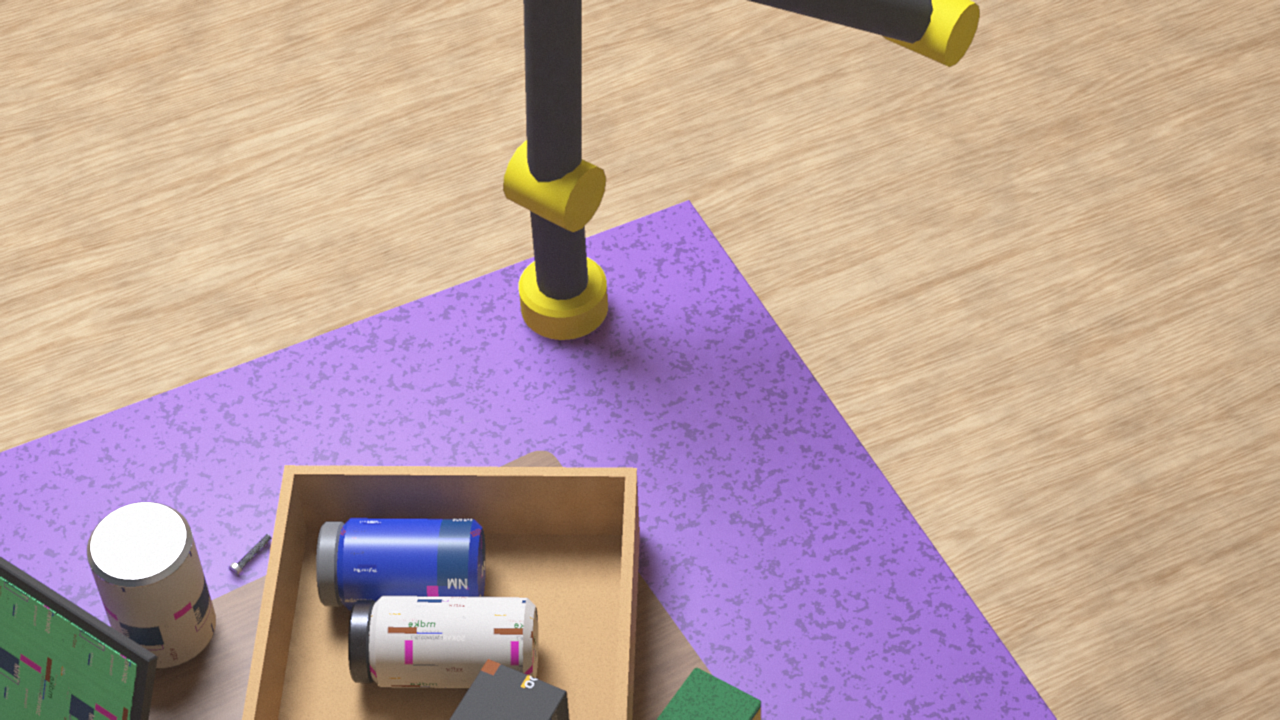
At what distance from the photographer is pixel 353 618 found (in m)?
1.652

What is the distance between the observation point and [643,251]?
1.967m

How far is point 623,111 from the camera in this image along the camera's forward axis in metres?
3.053

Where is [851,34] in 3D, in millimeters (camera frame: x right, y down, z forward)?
(283, -435, 3138)

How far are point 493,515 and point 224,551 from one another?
207 millimetres

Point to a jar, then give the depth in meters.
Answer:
[399, 559], 1.683 meters

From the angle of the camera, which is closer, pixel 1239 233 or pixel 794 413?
pixel 794 413

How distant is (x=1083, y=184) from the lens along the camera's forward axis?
9.648 ft

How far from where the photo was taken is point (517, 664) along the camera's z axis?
5.379 feet

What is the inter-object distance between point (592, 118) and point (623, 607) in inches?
58.63

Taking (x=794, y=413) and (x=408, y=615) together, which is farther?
(x=794, y=413)

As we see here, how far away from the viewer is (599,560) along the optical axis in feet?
5.757

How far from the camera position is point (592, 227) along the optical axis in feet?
9.569

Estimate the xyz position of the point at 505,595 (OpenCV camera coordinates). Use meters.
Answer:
(-0.099, 0.174, 1.736)

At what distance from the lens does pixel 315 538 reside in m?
1.776

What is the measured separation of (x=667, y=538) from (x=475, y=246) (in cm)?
118.5

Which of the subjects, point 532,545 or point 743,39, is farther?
point 743,39

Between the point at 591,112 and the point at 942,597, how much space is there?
1.444m

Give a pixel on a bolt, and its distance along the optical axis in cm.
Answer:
(248, 556), 176.1 cm
